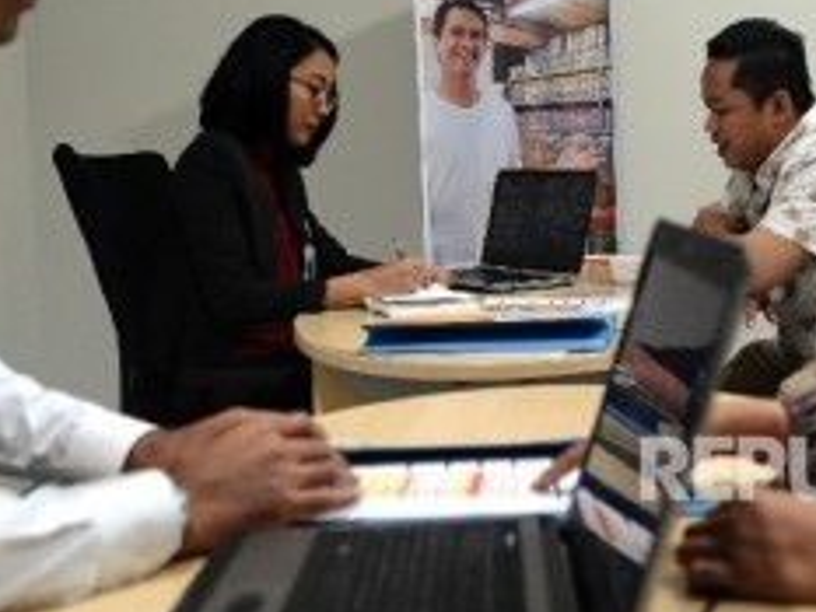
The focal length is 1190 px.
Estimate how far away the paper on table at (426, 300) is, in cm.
255.8
